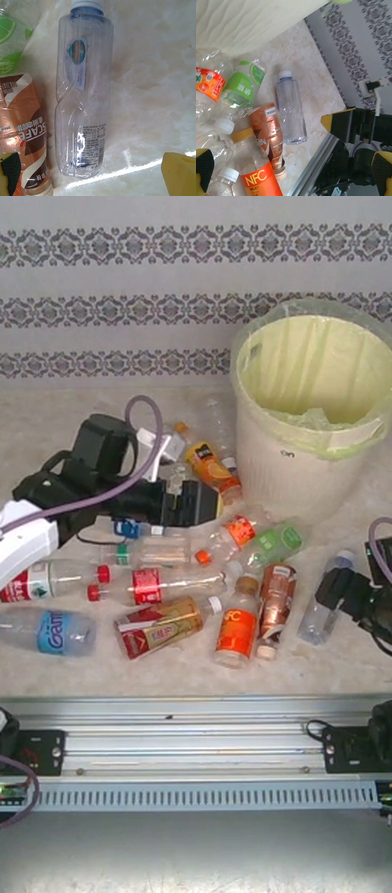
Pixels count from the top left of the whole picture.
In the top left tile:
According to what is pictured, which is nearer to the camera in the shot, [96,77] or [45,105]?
[96,77]

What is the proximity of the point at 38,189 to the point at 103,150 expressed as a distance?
102 millimetres

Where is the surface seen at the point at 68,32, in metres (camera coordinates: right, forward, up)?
(-0.028, 0.150, 0.062)

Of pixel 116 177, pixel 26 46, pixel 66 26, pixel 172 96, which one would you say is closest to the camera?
pixel 66 26

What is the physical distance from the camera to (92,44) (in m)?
0.149

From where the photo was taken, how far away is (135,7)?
0.579ft

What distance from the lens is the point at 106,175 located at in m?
0.197

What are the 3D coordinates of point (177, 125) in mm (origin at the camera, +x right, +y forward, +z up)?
(84, 173, -30)

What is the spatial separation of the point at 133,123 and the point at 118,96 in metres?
0.035

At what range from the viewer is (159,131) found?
0.178m

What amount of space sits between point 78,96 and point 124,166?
0.104 metres

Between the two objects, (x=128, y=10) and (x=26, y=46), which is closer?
(x=128, y=10)

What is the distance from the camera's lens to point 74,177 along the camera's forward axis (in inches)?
8.24

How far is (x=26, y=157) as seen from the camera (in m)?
0.175

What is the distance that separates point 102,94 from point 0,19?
0.132 meters

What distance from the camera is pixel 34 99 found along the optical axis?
0.183 meters

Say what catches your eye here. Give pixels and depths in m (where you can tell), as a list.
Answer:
- brown bottle (14, 122): 0.165 m
- desk (171, 82): 0.172 m
- clear bottle (81, 94)

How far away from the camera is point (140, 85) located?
18.1 cm
